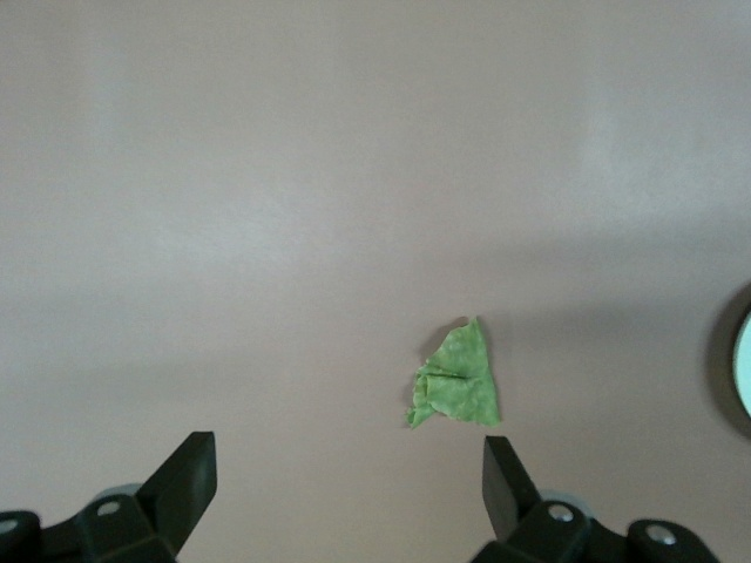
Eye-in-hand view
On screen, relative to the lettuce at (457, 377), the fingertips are lower.
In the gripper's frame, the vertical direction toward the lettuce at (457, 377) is down.
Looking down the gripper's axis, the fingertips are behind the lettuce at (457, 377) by 11.3 in.
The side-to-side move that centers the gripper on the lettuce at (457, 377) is 3.5 in to the right.
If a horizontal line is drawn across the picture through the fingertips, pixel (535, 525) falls below it.
